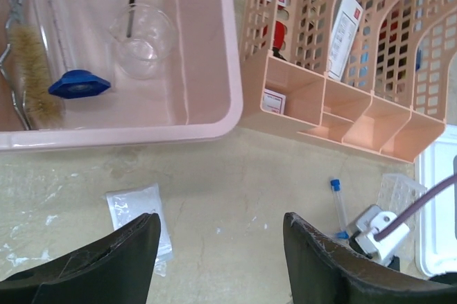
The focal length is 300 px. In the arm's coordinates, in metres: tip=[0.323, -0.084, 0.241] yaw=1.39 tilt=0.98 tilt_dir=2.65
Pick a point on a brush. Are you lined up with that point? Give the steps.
Brush: pixel (42, 109)
Where the gripper would land if lowered straight down: (148, 204)
Gap right in the picture ~ -0.110 m
Gap up in the picture ~ 0.097 m
Picture right, in the arm's axes = (cos(yaw), sin(yaw)) = (cos(1.39), sin(1.39)) = (0.180, 0.984)
Picture up, in the arm's axes = (-sin(yaw), cos(yaw)) = (-0.984, 0.180)
Move = gap right * picture right + gap up * picture up = -0.110 * (0.180, 0.984) + 0.097 * (-0.984, 0.180) = (-0.115, -0.091) m
Target = tip + move = (0.323, -0.084) + (-0.115, -0.091) = (0.208, -0.175) m
Distance to move = sqrt((-0.115)**2 + (-0.091)**2) = 0.147 m
Lined up (within 0.02 m)? 0.147 >= 0.02, so no
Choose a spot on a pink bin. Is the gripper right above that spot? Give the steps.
Pink bin: pixel (181, 106)
Where the gripper would land if lowered straight down: (148, 204)
Gap right in the picture ~ 0.030 m
Gap up in the picture ~ 0.114 m
Picture right, in the arm's axes = (cos(yaw), sin(yaw)) = (cos(1.39), sin(1.39)) = (0.180, 0.984)
Picture up, in the arm's axes = (-sin(yaw), cos(yaw)) = (-0.984, 0.180)
Move = gap right * picture right + gap up * picture up = 0.030 * (0.180, 0.984) + 0.114 * (-0.984, 0.180) = (-0.107, 0.050) m
Target = tip + move = (0.323, -0.084) + (-0.107, 0.050) = (0.216, -0.034) m
Distance to move = sqrt((-0.107)**2 + 0.050**2) = 0.118 m
Lined up (within 0.02 m)? 0.118 >= 0.02, so no
